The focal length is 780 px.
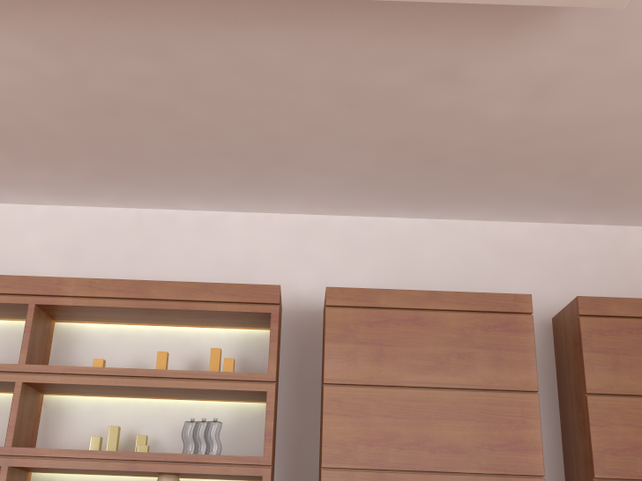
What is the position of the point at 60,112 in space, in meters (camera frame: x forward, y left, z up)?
(3.06, 1.03, 0.51)

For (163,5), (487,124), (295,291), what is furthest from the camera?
(295,291)

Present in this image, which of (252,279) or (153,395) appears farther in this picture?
(252,279)

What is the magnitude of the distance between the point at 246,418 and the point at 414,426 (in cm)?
78

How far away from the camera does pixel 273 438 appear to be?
129 inches

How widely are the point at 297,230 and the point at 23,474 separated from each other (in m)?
1.67

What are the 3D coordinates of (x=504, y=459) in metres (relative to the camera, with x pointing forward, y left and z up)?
(3.19, -0.74, -0.89)

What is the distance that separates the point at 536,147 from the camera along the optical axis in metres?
3.23

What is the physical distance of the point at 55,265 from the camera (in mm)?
3815

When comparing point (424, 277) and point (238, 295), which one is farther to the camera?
point (424, 277)

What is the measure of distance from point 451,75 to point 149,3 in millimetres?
1057

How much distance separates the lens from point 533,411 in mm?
3258

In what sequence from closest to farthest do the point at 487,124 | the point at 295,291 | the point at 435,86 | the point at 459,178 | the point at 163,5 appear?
the point at 163,5
the point at 435,86
the point at 487,124
the point at 459,178
the point at 295,291

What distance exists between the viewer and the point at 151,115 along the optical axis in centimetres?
307

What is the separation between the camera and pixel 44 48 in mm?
2662

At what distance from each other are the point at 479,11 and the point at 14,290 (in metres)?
2.26

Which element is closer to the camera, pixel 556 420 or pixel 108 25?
pixel 108 25

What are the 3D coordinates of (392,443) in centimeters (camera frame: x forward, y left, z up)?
(320, -29, -83)

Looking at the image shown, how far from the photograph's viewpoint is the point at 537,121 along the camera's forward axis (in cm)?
304

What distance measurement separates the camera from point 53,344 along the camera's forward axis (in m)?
3.61

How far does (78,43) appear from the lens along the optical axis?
2.63 meters

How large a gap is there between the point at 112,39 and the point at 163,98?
38cm

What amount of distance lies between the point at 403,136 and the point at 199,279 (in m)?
1.28
